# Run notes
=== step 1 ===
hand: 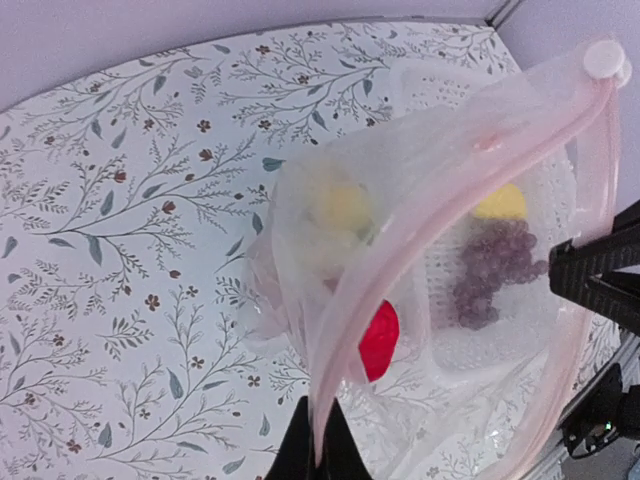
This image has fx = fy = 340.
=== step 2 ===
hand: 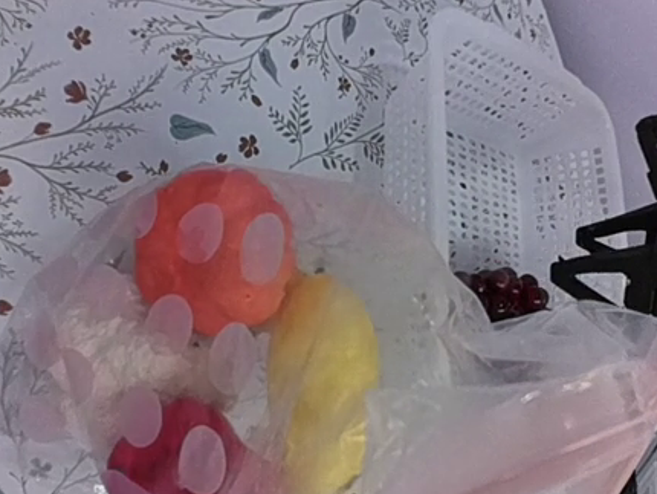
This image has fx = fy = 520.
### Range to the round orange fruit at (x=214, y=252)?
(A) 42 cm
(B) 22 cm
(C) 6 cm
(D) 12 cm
(B) 22 cm

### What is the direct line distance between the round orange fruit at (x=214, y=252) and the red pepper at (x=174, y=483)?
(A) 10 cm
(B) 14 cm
(A) 10 cm

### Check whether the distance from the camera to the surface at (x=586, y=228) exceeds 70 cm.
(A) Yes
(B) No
(B) No

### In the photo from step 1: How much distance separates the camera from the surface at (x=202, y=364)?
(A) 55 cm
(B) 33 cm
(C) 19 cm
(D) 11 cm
(B) 33 cm

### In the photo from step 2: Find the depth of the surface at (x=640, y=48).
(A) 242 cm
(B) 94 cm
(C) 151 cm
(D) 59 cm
(D) 59 cm

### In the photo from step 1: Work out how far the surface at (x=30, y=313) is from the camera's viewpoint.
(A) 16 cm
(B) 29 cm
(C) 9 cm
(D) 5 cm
(B) 29 cm

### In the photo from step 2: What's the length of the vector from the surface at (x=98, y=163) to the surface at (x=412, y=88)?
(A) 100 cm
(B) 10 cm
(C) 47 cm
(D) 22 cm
(D) 22 cm

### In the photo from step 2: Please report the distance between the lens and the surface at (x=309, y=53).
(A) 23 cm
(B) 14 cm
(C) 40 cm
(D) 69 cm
(C) 40 cm

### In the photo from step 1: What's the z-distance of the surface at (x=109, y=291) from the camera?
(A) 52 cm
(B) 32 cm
(B) 32 cm

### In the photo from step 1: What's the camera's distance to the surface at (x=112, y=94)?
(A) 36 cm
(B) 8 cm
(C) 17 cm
(A) 36 cm

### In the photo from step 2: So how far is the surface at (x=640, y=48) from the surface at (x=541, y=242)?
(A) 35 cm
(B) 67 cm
(A) 35 cm

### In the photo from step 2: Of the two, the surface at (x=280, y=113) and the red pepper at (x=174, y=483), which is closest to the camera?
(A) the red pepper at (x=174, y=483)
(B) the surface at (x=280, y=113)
(A) the red pepper at (x=174, y=483)

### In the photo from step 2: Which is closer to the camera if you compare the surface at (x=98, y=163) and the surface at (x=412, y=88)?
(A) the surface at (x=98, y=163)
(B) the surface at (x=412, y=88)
(A) the surface at (x=98, y=163)

